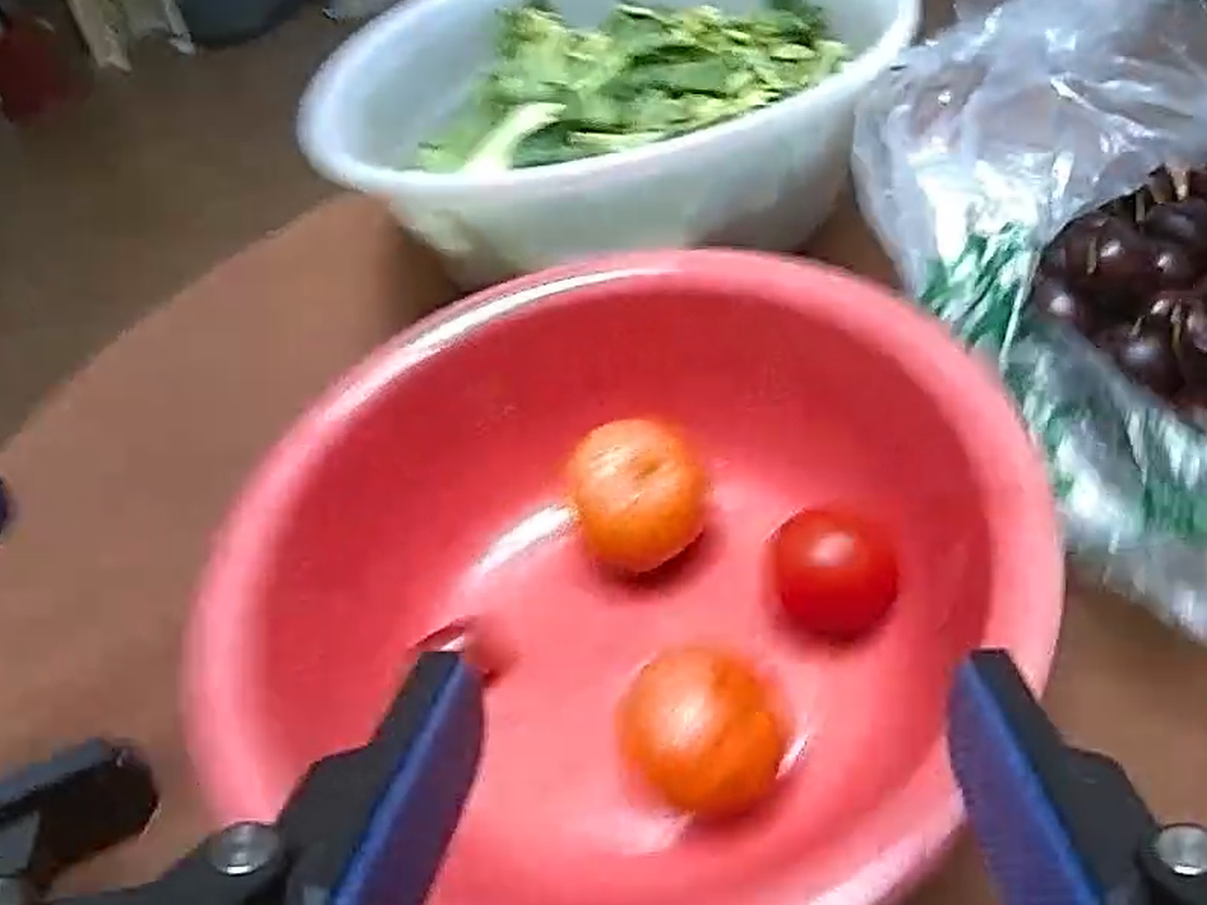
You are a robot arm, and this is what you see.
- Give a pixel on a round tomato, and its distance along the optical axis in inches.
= (835, 570), 8.5 in
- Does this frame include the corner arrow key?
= Nope
